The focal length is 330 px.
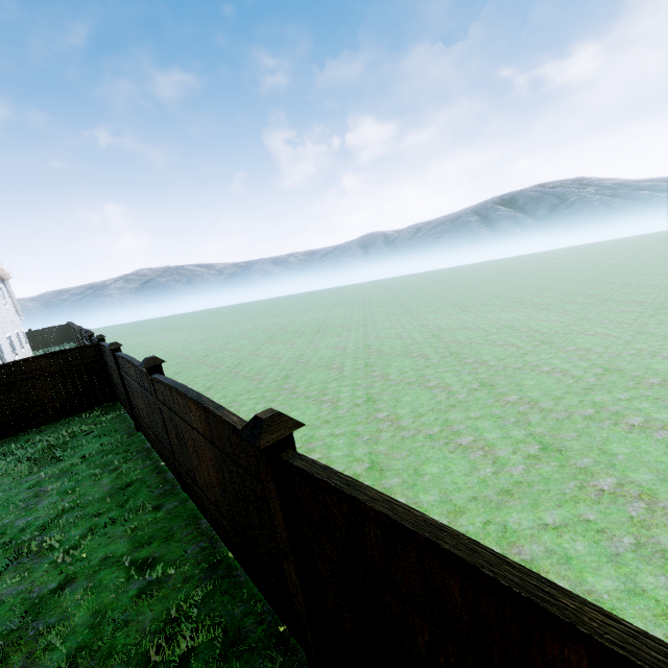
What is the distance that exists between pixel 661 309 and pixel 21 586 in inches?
672

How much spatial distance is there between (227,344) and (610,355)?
1580 cm

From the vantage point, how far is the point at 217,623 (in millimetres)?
3195

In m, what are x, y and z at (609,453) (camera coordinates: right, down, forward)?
(3.73, 1.62, 4.54)

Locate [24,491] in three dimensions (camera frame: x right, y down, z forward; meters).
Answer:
(-5.86, 2.97, 6.32)

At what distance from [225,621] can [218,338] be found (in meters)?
18.8

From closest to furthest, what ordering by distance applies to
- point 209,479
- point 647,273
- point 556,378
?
1. point 209,479
2. point 556,378
3. point 647,273

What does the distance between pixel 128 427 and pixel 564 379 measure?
405 inches

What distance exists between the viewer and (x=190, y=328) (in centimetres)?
3070

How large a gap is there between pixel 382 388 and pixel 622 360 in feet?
17.5

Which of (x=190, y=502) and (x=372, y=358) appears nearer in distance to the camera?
(x=190, y=502)

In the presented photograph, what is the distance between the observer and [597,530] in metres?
3.45

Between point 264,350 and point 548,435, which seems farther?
point 264,350

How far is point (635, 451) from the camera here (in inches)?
177

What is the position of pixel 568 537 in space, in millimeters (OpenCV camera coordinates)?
(2412, 2089, 3438)

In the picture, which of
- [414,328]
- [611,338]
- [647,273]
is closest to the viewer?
[611,338]

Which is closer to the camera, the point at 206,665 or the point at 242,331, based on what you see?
the point at 206,665

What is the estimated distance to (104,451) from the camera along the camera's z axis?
292 inches

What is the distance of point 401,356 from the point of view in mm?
10438

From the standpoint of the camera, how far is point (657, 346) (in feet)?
26.1

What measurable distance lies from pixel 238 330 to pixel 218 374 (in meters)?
11.3

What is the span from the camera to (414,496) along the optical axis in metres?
4.39

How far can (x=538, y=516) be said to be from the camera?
375 cm
